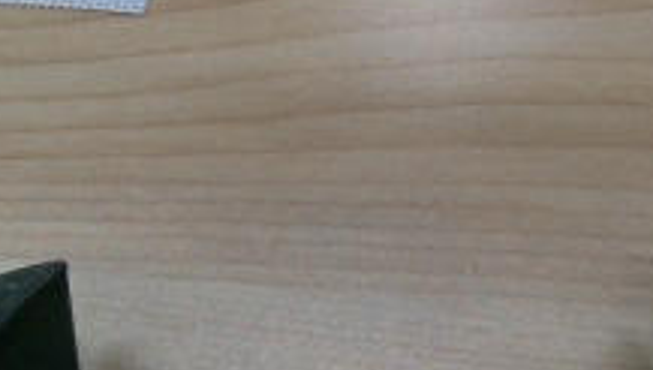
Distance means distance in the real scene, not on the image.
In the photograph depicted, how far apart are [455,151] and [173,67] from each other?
0.186 feet

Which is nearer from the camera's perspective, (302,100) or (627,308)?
(627,308)

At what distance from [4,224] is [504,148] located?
8.8cm

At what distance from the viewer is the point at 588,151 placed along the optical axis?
0.12m

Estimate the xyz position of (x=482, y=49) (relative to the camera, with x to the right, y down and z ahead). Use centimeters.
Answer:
(3.1, -2.6, 13.2)

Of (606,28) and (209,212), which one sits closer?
(209,212)

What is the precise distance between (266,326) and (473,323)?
3.3cm

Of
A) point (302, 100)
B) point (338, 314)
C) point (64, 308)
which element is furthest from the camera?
point (302, 100)

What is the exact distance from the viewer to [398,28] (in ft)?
0.44

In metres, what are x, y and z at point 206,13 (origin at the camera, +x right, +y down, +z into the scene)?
(-0.025, -0.035, 0.138)

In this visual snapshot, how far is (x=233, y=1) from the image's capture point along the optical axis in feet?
0.46

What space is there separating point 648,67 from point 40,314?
0.381ft

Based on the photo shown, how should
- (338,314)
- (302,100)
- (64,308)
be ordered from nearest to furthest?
(64,308), (338,314), (302,100)

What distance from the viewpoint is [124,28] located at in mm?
135

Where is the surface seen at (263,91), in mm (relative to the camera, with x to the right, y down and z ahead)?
(-12, -17, 126)

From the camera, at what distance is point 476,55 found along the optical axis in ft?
0.43

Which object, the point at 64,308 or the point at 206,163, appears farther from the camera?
the point at 206,163

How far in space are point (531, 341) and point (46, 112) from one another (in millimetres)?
95

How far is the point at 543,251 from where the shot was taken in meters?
0.11

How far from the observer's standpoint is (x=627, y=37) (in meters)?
0.13

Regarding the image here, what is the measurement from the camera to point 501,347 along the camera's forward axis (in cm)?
9.9

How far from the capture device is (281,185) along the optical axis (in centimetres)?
11.5

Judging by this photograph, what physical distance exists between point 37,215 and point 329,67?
0.06 m
